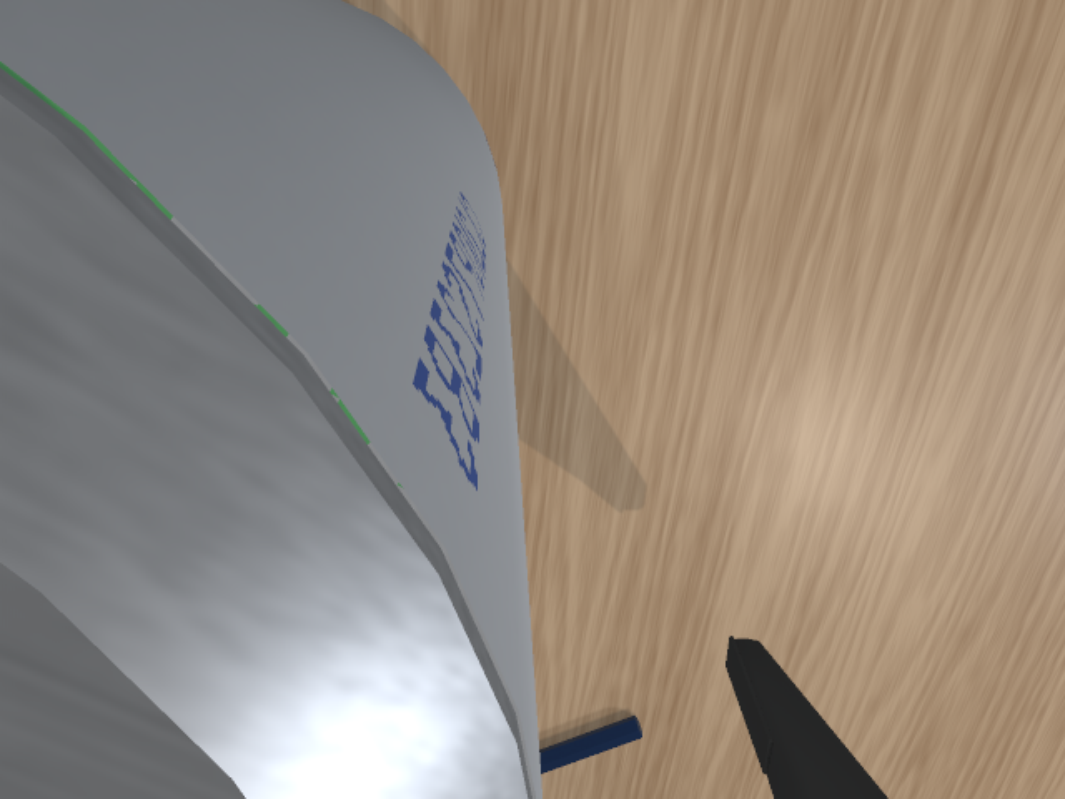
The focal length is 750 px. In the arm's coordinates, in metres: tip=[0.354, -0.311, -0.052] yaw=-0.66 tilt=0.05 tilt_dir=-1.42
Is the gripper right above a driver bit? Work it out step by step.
Driver bit: pixel (589, 744)
Spot straight below the gripper: (513, 558)
Gap right in the image ≈ 0.018 m
Gap up in the image ≈ -0.052 m
Image right, in the arm's axes = (cos(yaw), sin(yaw)) = (cos(-0.66), sin(-0.66)) = (0.790, -0.613)
Image up, in the arm's axes = (-sin(yaw), cos(yaw)) = (0.613, 0.790)
Move = gap right × image right + gap up × image up = 0.018 × (0.790, -0.613) + (-0.052) × (0.613, 0.790) = (-0.018, -0.052) m
New position = tip + move = (0.354, -0.311) + (-0.018, -0.052) = (0.336, -0.363) m
Distance to move = √((-0.018)² + (-0.052)²) = 0.055 m
Lined up (within 0.02 m)? 0.055 ≥ 0.02, so no
